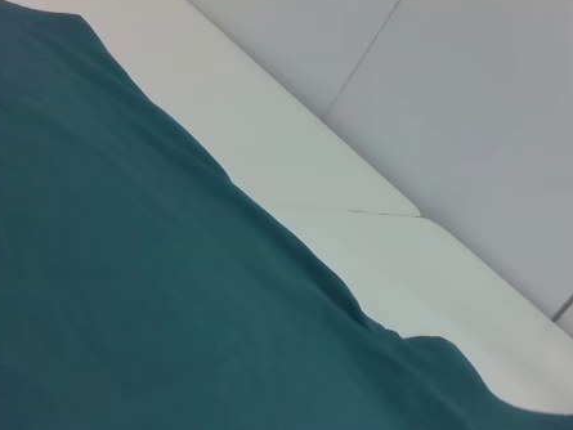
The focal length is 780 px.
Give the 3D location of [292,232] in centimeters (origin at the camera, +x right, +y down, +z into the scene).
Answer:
(0.5, 1.4, 63.1)

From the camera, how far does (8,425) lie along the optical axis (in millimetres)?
296

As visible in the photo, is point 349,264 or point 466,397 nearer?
point 466,397

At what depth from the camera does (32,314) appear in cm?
36.0

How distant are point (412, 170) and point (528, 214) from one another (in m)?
0.150

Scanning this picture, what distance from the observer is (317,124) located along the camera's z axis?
3.261ft

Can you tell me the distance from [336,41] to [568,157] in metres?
0.331

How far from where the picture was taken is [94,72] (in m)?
0.664

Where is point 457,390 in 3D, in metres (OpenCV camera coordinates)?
(0.117, 0.120, 0.534)

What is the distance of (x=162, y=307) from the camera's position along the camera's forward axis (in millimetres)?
427

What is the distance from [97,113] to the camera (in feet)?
1.980

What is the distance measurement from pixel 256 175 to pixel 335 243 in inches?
3.76

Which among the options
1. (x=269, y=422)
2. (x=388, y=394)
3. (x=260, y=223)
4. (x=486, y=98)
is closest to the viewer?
(x=269, y=422)

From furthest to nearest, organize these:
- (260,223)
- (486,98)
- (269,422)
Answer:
(486,98)
(260,223)
(269,422)

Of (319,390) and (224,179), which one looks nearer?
(319,390)

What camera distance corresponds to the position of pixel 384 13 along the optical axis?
38.26 inches

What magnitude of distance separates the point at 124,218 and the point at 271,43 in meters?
0.635

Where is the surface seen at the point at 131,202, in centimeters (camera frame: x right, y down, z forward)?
(-10.1, -0.8, 51.2)

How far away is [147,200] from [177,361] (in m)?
0.165

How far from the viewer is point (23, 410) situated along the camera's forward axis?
0.307m

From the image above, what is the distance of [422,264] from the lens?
0.755 m

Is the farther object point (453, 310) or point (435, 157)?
point (435, 157)

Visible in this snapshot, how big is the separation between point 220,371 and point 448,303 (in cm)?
34.7
